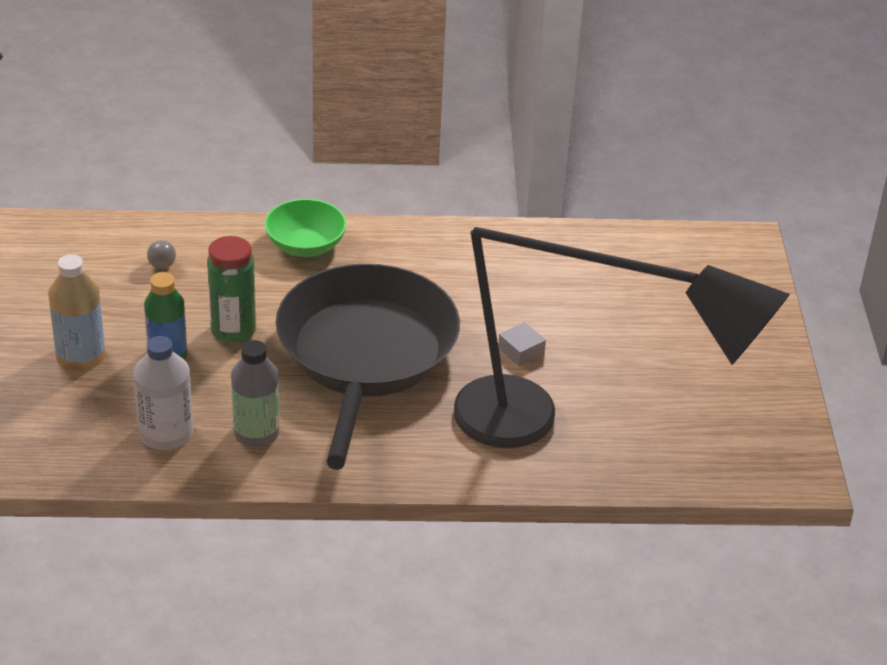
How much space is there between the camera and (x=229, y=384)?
7.894ft

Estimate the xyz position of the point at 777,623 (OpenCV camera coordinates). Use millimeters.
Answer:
(569, 496, 3204)

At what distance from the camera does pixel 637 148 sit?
426.6 cm

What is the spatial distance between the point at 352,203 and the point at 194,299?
155.6 centimetres

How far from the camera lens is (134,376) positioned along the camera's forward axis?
226.2cm

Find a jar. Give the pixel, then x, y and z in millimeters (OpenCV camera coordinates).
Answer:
(231, 289), at (-270, -55, 2402)

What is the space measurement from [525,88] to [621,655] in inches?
52.14

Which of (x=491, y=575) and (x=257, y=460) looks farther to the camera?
(x=491, y=575)

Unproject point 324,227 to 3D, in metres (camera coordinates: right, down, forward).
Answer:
(-0.168, -0.148, 2.651)

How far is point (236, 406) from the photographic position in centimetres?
229.0

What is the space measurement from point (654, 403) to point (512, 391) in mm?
185

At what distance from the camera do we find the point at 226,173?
412.9 centimetres

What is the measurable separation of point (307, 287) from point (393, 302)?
12.1 cm

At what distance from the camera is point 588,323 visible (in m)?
2.528

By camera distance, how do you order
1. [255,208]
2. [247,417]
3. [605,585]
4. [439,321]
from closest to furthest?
[247,417]
[439,321]
[605,585]
[255,208]

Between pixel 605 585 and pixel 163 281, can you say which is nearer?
pixel 163 281

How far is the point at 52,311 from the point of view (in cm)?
236.5

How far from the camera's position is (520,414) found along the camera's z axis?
2360 mm

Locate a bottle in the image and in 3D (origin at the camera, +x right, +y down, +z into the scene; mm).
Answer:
(163, 397), at (-336, 77, 2254)
